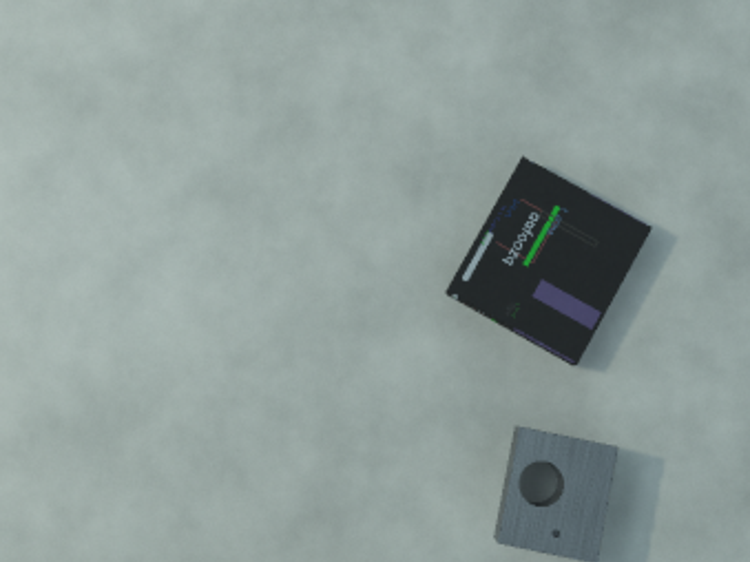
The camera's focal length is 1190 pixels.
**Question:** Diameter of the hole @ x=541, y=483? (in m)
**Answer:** 0.028

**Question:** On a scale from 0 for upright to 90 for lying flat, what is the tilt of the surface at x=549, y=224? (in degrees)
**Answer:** 90

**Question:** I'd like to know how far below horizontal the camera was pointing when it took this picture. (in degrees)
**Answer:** 83

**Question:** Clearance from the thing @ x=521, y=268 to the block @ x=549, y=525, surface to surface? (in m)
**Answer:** 0.046

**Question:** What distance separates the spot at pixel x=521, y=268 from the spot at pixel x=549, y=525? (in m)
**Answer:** 0.162

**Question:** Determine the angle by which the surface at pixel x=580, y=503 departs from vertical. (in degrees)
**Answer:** 90

